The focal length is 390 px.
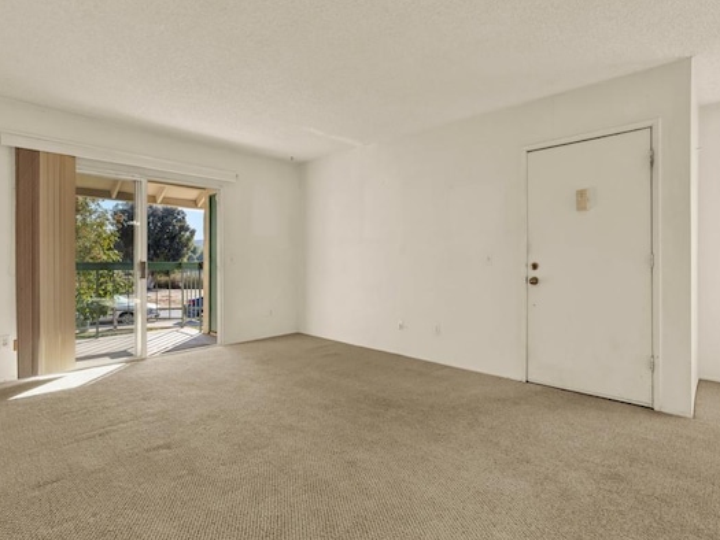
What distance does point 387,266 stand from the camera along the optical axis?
486 centimetres

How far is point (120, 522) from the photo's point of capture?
176 cm

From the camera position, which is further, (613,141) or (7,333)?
(7,333)

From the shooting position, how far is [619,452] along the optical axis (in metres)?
2.19

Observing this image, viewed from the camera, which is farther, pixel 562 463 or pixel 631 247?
pixel 631 247

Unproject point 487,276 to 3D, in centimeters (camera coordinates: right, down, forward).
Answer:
(129, 6, 385)

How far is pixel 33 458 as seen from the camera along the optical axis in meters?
2.37

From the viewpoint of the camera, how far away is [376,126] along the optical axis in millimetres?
4353

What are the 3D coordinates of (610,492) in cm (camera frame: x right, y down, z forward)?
(121, 107, 182)

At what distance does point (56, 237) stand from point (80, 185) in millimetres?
613

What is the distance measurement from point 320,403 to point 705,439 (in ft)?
8.50

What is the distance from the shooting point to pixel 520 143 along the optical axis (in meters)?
3.58

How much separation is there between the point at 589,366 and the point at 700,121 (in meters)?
2.62

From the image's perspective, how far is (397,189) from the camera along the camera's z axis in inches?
186

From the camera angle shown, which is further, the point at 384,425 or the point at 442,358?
the point at 442,358

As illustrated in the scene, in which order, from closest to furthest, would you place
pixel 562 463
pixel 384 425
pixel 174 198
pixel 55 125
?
pixel 562 463 < pixel 384 425 < pixel 55 125 < pixel 174 198

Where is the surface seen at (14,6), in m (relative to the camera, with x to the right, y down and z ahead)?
(-1.99, -1.54, 2.42)

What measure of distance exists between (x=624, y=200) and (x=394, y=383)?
8.10ft

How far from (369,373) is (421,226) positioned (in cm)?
172

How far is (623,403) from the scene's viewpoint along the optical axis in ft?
9.62

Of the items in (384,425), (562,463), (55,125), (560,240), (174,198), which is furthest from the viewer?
(174,198)

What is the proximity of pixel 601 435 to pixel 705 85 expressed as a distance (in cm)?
299

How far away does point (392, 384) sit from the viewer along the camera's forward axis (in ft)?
11.8
